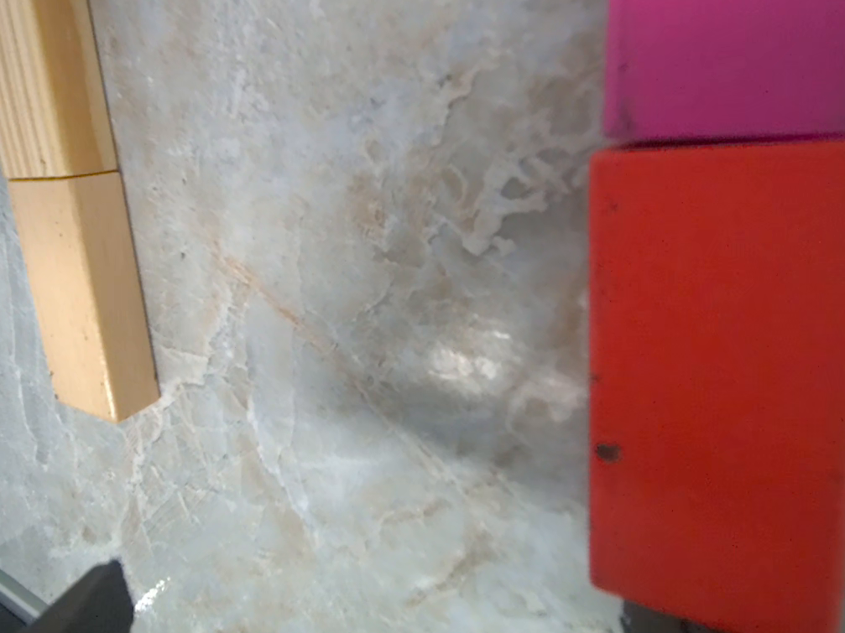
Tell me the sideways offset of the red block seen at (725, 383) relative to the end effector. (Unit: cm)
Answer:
4.0 to the right
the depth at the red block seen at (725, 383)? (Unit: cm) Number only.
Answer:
6.8
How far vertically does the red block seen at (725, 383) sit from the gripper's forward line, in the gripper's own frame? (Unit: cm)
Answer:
4.6 up
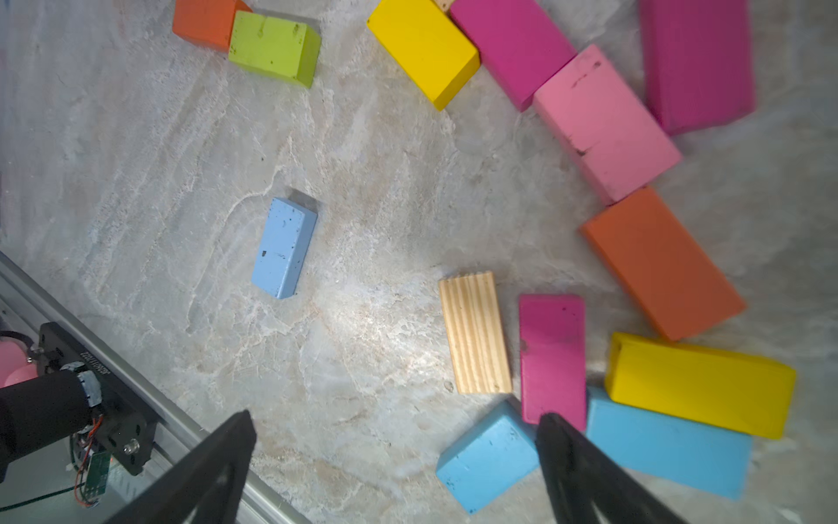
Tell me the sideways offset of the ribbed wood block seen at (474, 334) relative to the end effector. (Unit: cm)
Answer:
3.9 to the right
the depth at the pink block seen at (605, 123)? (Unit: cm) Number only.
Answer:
13.1
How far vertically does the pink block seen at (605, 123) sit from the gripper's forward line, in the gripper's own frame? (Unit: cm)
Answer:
8.1 up
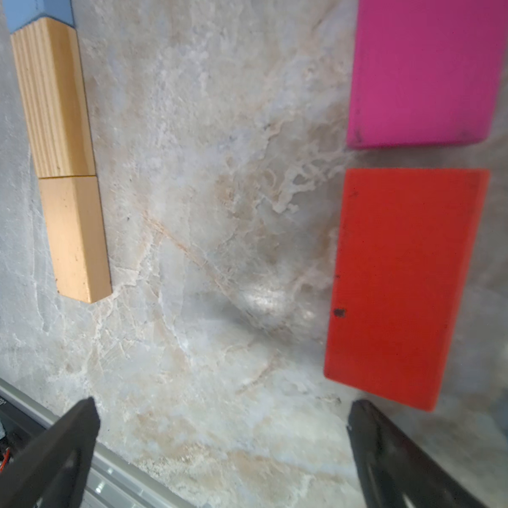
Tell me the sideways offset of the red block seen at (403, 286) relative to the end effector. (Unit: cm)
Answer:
4.5 to the right
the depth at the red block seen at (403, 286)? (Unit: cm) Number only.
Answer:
7.4
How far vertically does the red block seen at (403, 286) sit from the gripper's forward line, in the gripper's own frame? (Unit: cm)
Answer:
4.8 up
